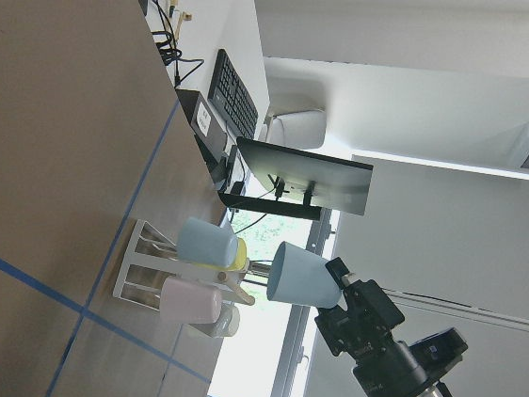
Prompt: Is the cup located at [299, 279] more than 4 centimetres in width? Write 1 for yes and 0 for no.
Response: 1

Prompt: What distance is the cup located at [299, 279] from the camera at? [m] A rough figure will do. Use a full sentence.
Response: In camera coordinates, the cup located at [299, 279] has a depth of 0.57 metres.

